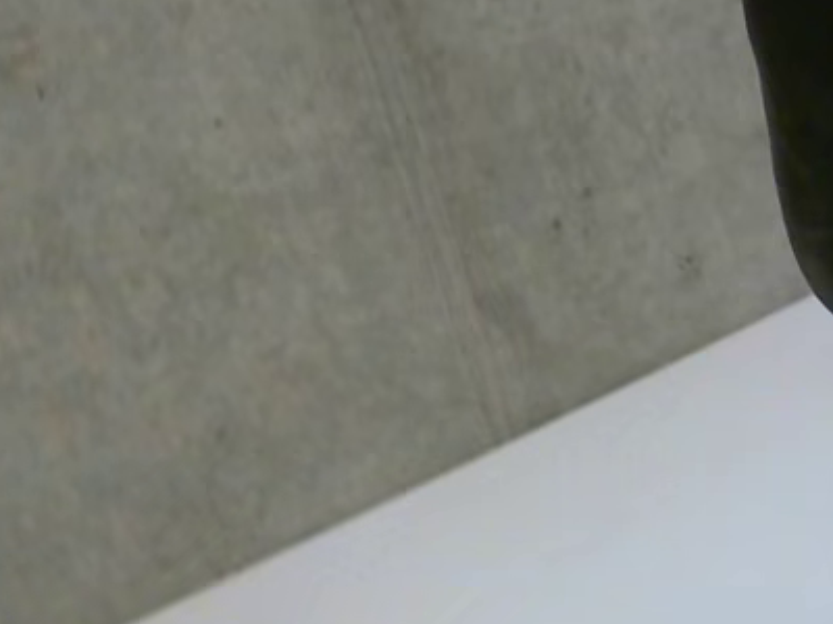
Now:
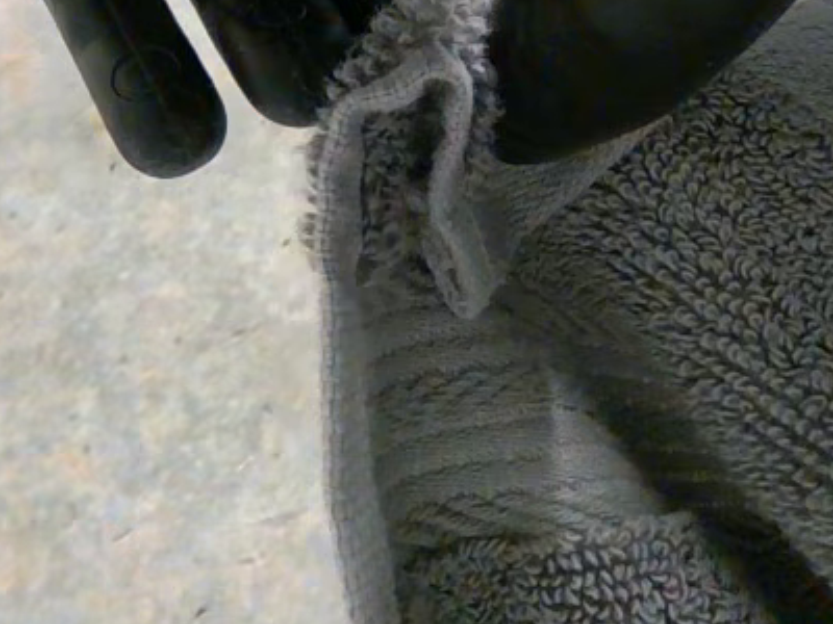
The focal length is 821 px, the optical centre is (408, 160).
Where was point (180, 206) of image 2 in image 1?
[112, 115]
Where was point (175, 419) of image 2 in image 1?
[160, 296]
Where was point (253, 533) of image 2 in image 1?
[250, 369]
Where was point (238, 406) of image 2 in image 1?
[210, 274]
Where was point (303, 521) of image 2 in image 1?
[288, 351]
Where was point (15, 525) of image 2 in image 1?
[52, 402]
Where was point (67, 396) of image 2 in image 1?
[63, 296]
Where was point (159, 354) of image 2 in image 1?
[130, 247]
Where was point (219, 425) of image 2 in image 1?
[199, 292]
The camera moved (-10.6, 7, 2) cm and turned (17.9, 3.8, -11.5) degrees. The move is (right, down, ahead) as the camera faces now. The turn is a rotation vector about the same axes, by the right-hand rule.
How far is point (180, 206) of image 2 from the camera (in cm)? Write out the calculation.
Match in image 1: (112, 115)
Lens distortion: small
With the camera's turn undone = (112, 115) rotated by (-17.9, -3.8, 11.5) degrees = (31, 309)
Shift in x = 31 - 180 = -149 px
Pixels from centre = 31 - 408 = -377 px
Depth = (focal length × move right - pixels from centre × move ahead) / shift = (821 × (-10.6) - (-377) × 2) / (-149) = (-8702.6 - (-754)) / (-149) = -7948.6 / (-149) = 53.3 cm
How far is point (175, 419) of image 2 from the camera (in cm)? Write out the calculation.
Match in image 1: (160, 296)
Lens distortion: small
With the camera's turn undone = (160, 296) rotated by (-17.9, -3.8, 11.5) degrees = (18, 521)
Shift in x = 18 - 175 = -157 px
Pixels from centre = 18 - 408 = -390 px
Depth = (focal length × move right - pixels from centre × move ahead) / shift = (821 × (-10.6) - (-390) × 2) / (-157) = (-8702.6 - (-780)) / (-157) = -7922.6 / (-157) = 50.5 cm
